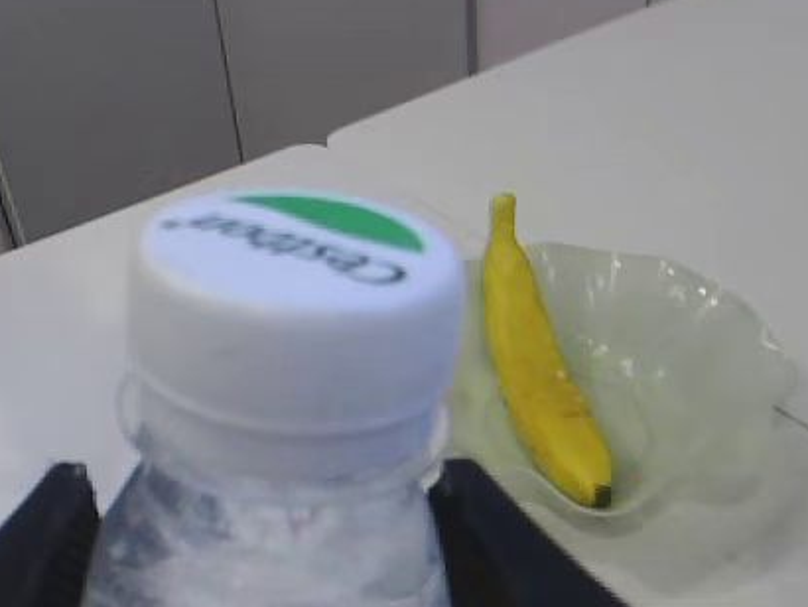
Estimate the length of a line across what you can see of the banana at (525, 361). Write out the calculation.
Actual size ≈ 4.2 cm
Endpoints: (494, 373), (561, 348)
Size in the image = √((561 − 494)² + (373 − 348)²) = 72 px
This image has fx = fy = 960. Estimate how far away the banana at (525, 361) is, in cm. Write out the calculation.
Depth = focal length × actual size / size in the image = 960 × 4.2 / 72 = 56.0 cm
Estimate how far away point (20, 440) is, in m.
0.63
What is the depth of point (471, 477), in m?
0.11
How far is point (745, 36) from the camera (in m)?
1.01
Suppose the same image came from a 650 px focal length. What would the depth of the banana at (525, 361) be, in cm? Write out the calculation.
Depth = focal length × actual size / size in the image = 650 × 4.2 / 72 = 37.9 cm
